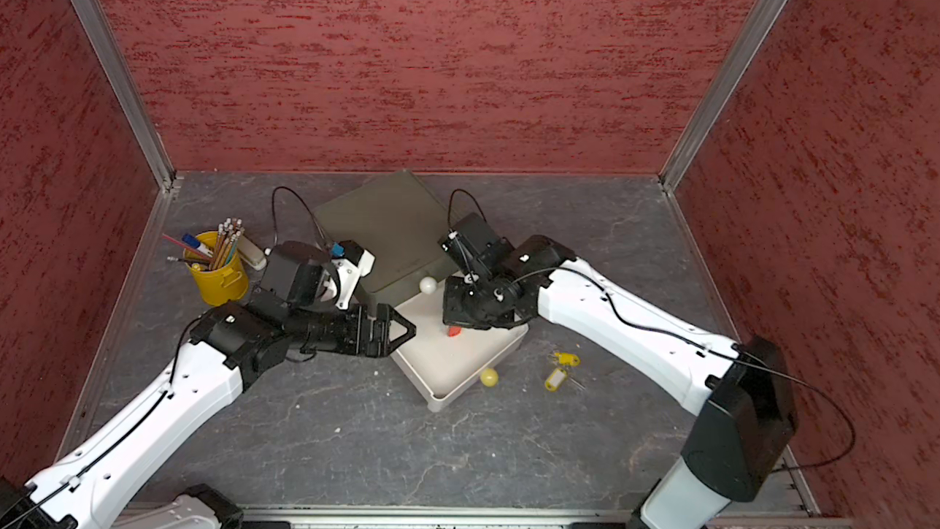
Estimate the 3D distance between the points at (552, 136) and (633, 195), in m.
0.232
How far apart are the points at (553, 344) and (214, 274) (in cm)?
62.5
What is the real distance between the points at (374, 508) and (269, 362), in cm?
39.9
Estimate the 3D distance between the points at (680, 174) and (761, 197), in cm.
26.0
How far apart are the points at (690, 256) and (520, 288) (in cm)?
75.1
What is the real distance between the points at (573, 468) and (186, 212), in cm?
91.3
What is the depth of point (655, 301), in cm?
102.9
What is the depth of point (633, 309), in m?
0.516
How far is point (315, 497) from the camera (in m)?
0.802
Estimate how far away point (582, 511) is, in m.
0.804
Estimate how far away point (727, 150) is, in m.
1.075
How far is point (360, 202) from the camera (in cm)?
89.9
